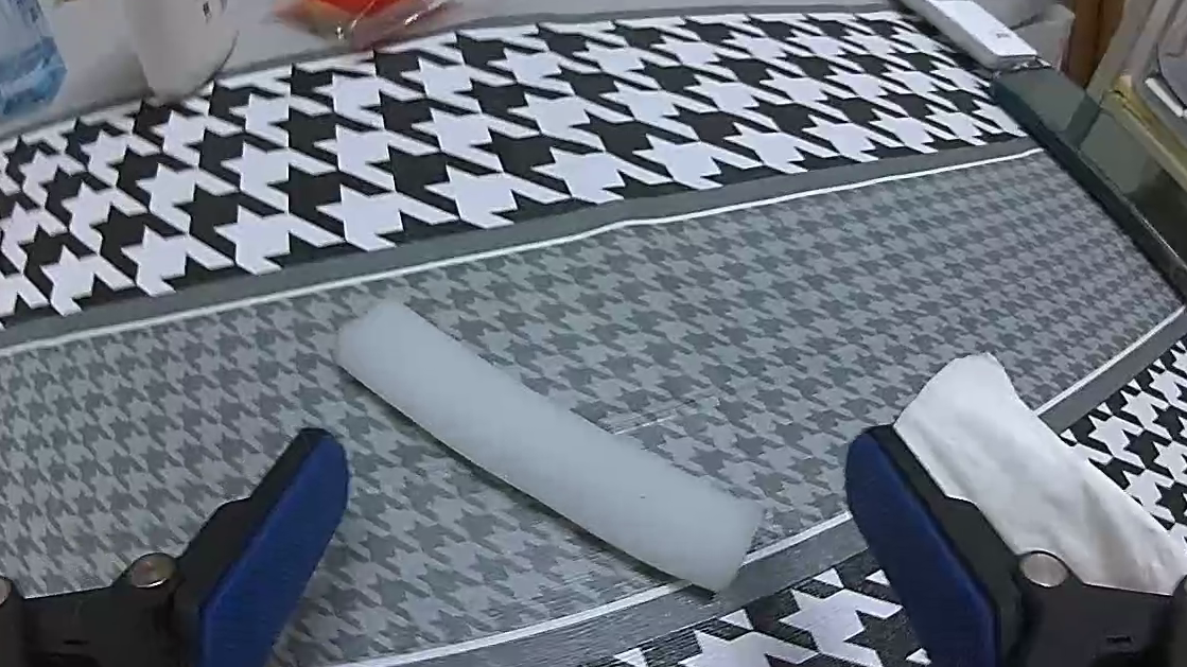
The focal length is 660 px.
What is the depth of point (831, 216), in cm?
21.3
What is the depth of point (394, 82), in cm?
24.5
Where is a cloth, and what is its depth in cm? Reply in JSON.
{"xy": [970, 426], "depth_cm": 15.1}
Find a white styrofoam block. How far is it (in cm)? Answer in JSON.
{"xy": [675, 522], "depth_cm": 12.9}
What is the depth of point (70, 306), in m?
0.16
